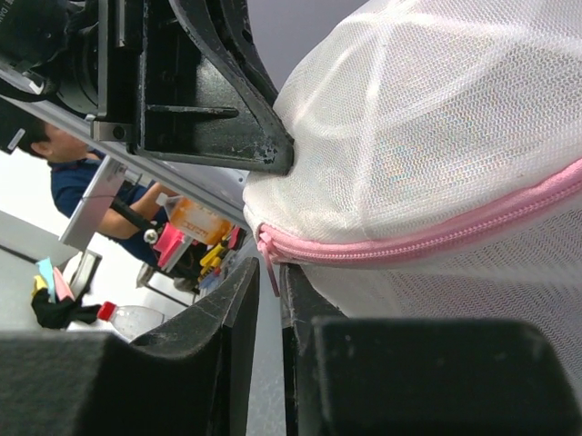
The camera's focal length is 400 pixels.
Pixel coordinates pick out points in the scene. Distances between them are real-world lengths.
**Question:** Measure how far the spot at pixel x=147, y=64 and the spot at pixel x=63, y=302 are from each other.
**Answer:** I get 3.17 meters.

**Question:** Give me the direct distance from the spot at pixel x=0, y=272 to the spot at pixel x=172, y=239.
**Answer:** That's roughly 2.21 meters.

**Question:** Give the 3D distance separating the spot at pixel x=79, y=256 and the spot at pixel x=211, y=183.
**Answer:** I'd say 2.85 meters.

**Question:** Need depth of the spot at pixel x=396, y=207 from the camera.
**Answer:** Estimated at 0.12 meters.

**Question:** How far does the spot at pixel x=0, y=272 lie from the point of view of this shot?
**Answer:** The camera is 2.83 meters from the spot at pixel x=0, y=272.

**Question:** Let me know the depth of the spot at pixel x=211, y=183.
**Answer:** Somewhere near 0.81 meters.

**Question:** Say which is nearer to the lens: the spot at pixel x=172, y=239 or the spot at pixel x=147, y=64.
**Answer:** The spot at pixel x=147, y=64.

